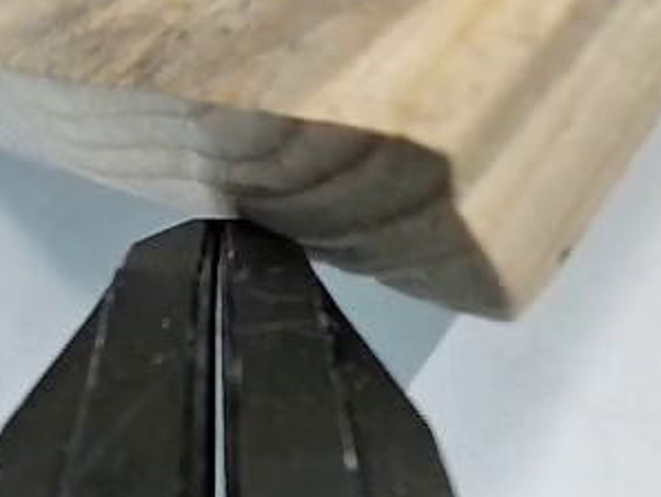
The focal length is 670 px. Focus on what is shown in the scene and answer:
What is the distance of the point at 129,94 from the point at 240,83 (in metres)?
0.02

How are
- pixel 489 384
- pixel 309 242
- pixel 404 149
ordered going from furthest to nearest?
pixel 489 384
pixel 309 242
pixel 404 149

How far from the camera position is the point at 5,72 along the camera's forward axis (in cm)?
9.8

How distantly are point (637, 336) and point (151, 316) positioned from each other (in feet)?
0.48

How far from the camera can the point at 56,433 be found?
0.194 ft

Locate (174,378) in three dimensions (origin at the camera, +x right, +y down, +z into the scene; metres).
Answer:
(-0.015, 0.012, 0.062)

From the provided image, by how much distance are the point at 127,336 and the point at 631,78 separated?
5.8 cm

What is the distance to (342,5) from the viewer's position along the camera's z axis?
0.07 metres

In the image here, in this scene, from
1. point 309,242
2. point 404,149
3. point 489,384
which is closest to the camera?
point 404,149

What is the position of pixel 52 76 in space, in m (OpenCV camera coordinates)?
(-0.039, -0.024, 0.088)

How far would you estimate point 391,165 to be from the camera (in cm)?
6.2

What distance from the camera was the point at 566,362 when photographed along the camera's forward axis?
0.563ft

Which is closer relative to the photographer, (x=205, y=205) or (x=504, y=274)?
(x=504, y=274)

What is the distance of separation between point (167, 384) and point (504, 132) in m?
0.04

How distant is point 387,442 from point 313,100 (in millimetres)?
31

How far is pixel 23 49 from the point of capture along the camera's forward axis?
3.97 inches

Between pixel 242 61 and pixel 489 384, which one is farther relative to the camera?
pixel 489 384

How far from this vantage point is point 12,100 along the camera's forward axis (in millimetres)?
106

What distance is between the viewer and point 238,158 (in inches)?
2.97

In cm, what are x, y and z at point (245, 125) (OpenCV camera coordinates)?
(-0.9, -1.3, 6.9)

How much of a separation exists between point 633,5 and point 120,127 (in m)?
0.06

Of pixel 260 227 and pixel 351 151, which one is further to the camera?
pixel 260 227

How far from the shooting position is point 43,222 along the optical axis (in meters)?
0.15
